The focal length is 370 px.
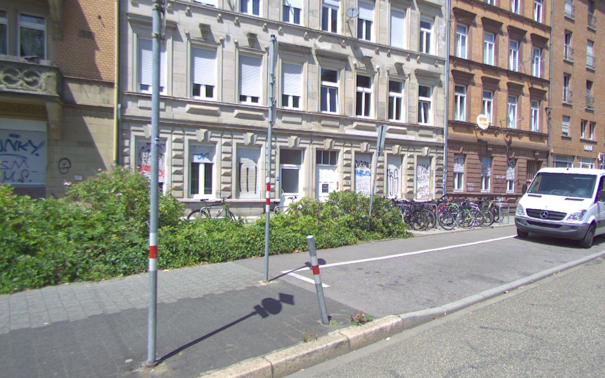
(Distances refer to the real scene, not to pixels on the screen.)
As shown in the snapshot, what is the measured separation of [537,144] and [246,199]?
18.6m

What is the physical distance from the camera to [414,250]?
28.7ft

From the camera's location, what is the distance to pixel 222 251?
709 centimetres

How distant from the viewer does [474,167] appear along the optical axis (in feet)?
66.7

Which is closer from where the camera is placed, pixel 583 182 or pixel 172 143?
pixel 583 182

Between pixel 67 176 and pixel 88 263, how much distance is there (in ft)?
28.1

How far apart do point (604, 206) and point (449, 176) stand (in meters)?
8.91

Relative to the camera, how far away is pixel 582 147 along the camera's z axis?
982 inches

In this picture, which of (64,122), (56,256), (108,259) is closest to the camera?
(56,256)

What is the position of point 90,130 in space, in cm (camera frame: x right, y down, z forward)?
(-727, -193, 1320)

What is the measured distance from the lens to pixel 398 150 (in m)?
18.2

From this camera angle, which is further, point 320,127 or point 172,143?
point 320,127

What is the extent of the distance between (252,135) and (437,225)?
799 centimetres

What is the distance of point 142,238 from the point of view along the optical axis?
6859mm

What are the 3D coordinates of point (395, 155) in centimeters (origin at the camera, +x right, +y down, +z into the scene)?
(468, -163, 1852)

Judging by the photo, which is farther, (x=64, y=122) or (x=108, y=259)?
(x=64, y=122)

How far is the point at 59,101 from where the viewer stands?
12462 mm

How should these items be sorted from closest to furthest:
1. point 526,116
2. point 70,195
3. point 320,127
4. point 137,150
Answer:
1. point 70,195
2. point 137,150
3. point 320,127
4. point 526,116

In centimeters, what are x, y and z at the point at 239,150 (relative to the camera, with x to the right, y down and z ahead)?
(-255, -154, 1549)

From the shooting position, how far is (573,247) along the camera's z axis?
10.1 m

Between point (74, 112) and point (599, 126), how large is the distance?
3197 centimetres

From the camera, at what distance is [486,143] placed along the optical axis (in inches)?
817

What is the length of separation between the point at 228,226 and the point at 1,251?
4913 mm
